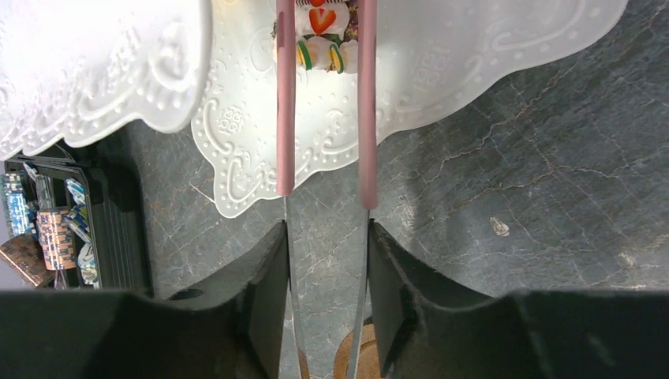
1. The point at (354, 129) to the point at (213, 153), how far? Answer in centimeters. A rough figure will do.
12 cm
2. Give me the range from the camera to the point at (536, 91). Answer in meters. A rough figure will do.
0.15 m
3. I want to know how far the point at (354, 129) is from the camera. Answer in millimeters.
185 mm
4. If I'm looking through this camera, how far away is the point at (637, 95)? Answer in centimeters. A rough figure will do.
13 cm
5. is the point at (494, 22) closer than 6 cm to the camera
no
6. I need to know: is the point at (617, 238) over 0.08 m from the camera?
yes
